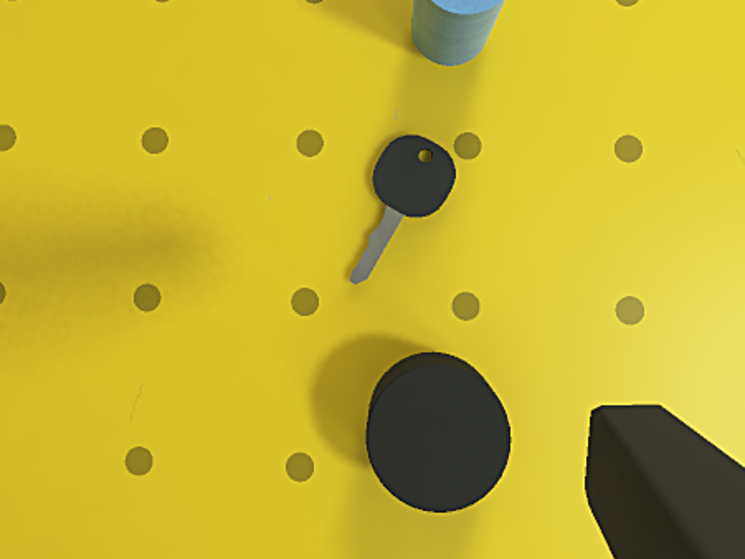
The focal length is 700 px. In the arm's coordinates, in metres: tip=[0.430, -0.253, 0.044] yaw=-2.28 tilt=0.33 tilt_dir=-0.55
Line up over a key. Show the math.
Key: at (405, 191)
Spot straight below the gripper: (337, 343)
Offset right in the image ≈ 0.020 m
Offset up in the image ≈ 0.042 m
Image right, in the arm's axes = (cos(yaw), sin(yaw)) = (cos(-2.28), sin(-2.28)) = (-0.651, -0.759)
Image up, in the arm's axes = (-sin(yaw), cos(yaw)) = (0.759, -0.651)
Move = offset right × image right + offset up × image up = 0.020 × (-0.651, -0.759) + 0.042 × (0.759, -0.651) = (0.019, -0.043) m
New position = tip + move = (0.430, -0.253) + (0.019, -0.043) = (0.449, -0.296) m
Distance to move = √(0.019² + (-0.043)²) = 0.047 m
Lined up before moving (within 0.02 m)? 0.047 ≥ 0.02, so no
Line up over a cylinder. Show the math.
Cylinder: at (436, 432)
Spot straight below the gripper: (337, 343)
Offset right in the image ≈ 0.026 m
Offset up in the image ≈ -0.018 m
Image right, in the arm's axes = (cos(yaw), sin(yaw)) = (cos(-2.28), sin(-2.28)) = (-0.651, -0.759)
Image up, in the arm's axes = (-sin(yaw), cos(yaw)) = (0.759, -0.651)
Move = offset right × image right + offset up × image up = 0.026 × (-0.651, -0.759) + (-0.018) × (0.759, -0.651) = (-0.031, -0.008) m
New position = tip + move = (0.430, -0.253) + (-0.031, -0.008) = (0.399, -0.261) m
Distance to move = √((-0.031)² + (-0.008)²) = 0.032 m
Lined up before moving (within 0.02 m)? 0.032 ≥ 0.02, so no
